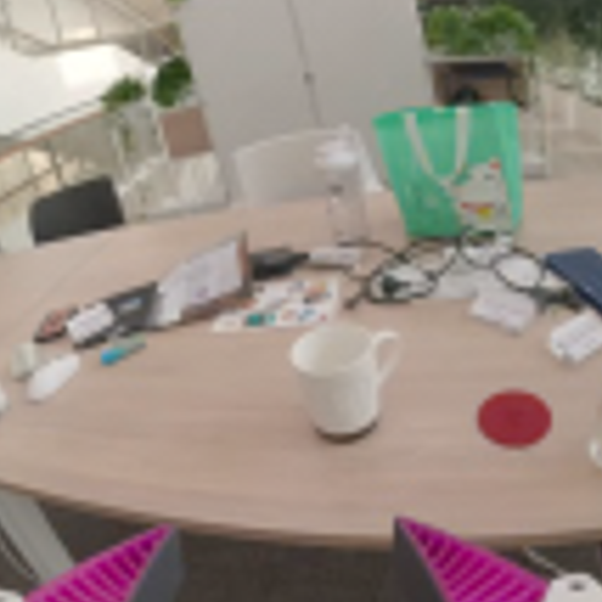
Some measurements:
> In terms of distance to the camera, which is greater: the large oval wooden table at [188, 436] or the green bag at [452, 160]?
the green bag
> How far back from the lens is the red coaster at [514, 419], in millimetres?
516 millimetres
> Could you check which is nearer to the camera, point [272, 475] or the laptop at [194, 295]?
point [272, 475]
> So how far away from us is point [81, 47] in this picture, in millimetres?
4785 millimetres
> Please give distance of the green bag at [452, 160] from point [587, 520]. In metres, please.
0.670 metres
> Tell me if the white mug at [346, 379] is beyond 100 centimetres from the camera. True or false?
false
